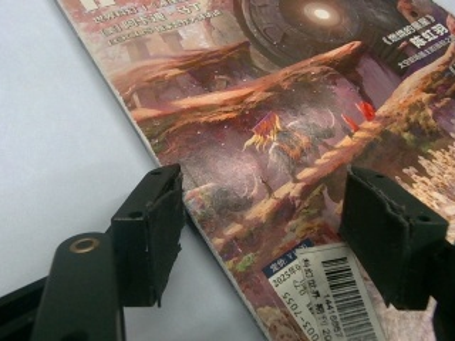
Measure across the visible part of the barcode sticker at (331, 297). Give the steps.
True size: about 1.5 cm
Edge pixels: (312, 305), (364, 285)
Size in the image = sqrt((364 - 312)^2 + (305 - 285)^2) = 56 px
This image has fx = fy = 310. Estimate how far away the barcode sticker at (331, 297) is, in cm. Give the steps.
Distance = focal length * true size / size in the image = 310 * 1.5 / 56 = 8.3 cm
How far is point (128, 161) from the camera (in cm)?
11.8
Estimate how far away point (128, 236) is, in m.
0.068
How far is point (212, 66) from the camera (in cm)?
13.9
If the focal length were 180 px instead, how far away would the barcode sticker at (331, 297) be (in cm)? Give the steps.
Distance = focal length * true size / size in the image = 180 * 1.5 / 56 = 4.8 cm
